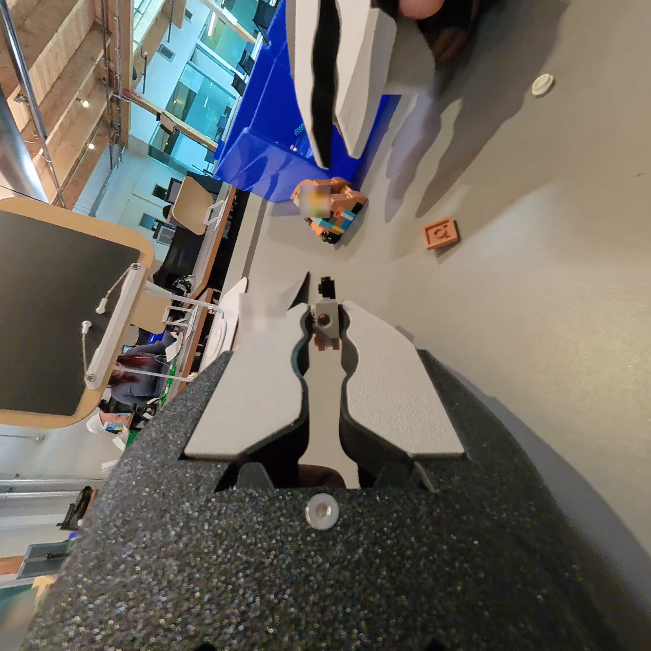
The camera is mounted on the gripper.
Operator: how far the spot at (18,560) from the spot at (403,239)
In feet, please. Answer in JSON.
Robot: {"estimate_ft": 24.0}
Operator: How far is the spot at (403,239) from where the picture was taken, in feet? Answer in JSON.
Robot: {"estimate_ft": 0.6}
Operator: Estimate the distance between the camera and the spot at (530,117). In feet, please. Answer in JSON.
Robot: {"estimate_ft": 0.4}
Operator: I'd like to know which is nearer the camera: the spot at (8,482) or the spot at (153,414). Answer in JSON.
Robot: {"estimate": "spot at (153,414)"}
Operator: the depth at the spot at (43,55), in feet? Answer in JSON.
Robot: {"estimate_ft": 12.4}
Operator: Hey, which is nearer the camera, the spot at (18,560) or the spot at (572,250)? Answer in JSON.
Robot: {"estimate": "spot at (572,250)"}
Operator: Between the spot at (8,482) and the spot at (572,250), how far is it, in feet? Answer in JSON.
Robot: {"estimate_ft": 26.0}
